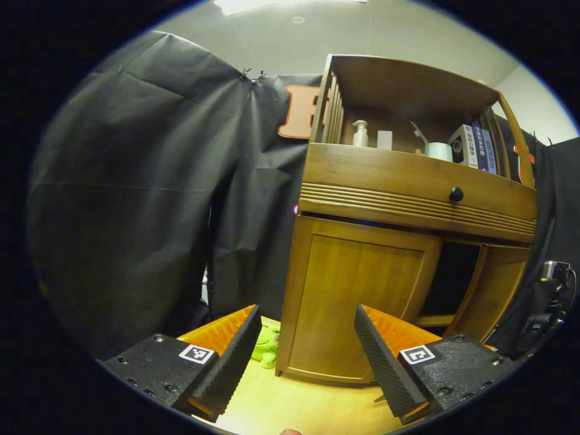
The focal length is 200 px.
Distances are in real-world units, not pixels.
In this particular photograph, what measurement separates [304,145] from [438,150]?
544 mm

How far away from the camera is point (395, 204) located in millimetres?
294

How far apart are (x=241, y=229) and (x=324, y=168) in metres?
0.516

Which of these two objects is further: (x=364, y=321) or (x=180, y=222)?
(x=180, y=222)

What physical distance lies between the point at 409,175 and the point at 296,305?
355 millimetres

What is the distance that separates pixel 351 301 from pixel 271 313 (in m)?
0.656

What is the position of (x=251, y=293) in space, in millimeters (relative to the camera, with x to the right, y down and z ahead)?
(-184, 388, 807)

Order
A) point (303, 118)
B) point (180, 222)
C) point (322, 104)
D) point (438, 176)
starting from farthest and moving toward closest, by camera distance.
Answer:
point (303, 118) > point (180, 222) > point (322, 104) > point (438, 176)

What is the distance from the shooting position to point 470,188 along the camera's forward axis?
0.242 metres

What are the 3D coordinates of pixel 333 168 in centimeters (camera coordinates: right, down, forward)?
(7.7, -10.0, 33.1)

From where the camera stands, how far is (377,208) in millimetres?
304

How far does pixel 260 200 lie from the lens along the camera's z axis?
78.8 centimetres

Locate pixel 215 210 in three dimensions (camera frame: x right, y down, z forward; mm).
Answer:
(-284, -30, 702)

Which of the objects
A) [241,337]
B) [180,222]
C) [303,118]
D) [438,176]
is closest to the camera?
[241,337]

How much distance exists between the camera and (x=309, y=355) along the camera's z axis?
35.4 cm

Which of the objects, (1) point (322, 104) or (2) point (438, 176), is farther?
(1) point (322, 104)

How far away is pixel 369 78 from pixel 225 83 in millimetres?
587

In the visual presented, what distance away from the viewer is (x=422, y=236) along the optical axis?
27.8cm

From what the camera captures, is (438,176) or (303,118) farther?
(303,118)

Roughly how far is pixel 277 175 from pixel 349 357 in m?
0.769

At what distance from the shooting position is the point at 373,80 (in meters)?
0.449

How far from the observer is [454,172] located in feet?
0.840

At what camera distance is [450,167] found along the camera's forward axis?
259 millimetres
